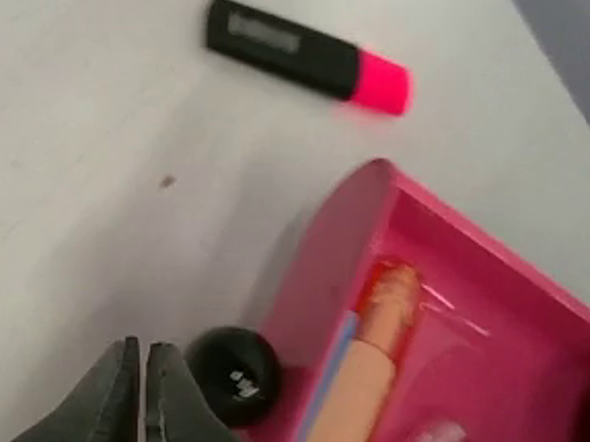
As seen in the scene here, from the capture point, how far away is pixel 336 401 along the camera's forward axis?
0.843 feet

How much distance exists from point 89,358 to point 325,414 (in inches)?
3.51

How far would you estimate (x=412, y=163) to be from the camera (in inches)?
16.02

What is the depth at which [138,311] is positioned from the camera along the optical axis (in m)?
0.299

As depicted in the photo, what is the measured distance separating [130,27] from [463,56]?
198 mm

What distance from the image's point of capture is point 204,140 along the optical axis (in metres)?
0.332

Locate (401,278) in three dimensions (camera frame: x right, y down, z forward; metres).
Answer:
(0.036, 0.020, 0.286)

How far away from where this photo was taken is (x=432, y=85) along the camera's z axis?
426mm

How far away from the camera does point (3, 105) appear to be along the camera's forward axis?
0.279m

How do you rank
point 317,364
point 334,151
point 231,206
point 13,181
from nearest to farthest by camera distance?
point 317,364, point 13,181, point 231,206, point 334,151

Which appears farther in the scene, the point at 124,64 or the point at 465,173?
the point at 465,173

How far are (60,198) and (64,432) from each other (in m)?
0.201

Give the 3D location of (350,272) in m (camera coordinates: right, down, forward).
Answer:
(0.016, 0.016, 0.250)

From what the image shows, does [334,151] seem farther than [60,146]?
Yes

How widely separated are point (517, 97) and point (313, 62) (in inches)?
6.28

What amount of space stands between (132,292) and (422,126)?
0.608 feet

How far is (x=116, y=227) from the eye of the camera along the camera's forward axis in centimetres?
29.9

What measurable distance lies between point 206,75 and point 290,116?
0.148ft

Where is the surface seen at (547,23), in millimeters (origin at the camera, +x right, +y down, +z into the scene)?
(149, -117, 515)

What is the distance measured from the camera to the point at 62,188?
0.288 meters

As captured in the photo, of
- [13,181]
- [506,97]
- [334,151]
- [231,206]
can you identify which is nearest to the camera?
[13,181]

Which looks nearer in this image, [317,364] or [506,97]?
[317,364]

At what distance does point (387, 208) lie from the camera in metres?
0.257
